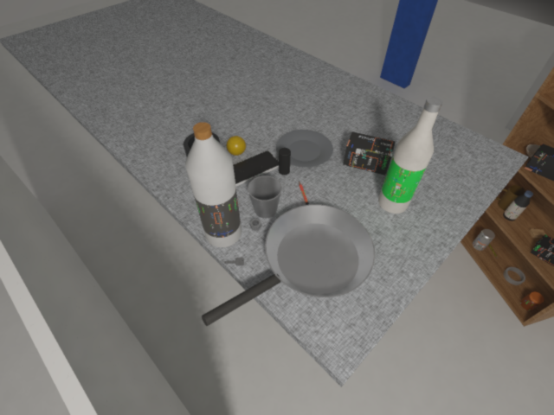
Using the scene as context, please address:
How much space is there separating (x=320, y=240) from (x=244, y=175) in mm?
285

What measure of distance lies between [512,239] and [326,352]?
1385 mm

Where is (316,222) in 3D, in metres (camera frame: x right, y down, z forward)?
(0.097, 0.037, 0.835)

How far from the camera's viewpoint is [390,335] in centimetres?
160.7

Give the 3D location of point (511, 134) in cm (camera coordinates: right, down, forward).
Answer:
(101.7, -31.8, 147.6)

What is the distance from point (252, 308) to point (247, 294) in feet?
3.561

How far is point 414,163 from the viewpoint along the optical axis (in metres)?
0.729

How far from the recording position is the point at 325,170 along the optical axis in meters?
0.958

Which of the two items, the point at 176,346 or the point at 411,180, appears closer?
the point at 411,180

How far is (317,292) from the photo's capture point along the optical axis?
72.0cm

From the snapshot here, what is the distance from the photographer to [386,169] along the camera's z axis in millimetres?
930

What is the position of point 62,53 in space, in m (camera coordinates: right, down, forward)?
(-0.875, -0.631, 1.389)

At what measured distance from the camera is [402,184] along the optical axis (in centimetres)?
78.1

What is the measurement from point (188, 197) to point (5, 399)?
1351 millimetres

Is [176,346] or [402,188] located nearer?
[402,188]

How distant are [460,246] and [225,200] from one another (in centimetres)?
170.1

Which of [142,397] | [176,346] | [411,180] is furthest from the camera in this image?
[176,346]

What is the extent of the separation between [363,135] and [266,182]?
0.321m

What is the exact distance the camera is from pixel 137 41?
4.764 feet

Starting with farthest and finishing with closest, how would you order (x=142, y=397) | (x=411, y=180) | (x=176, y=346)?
(x=176, y=346)
(x=411, y=180)
(x=142, y=397)

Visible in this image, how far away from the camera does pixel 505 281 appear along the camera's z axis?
176.8 cm

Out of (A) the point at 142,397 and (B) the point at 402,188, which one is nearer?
(A) the point at 142,397

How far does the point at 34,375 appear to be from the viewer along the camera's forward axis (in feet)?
4.899
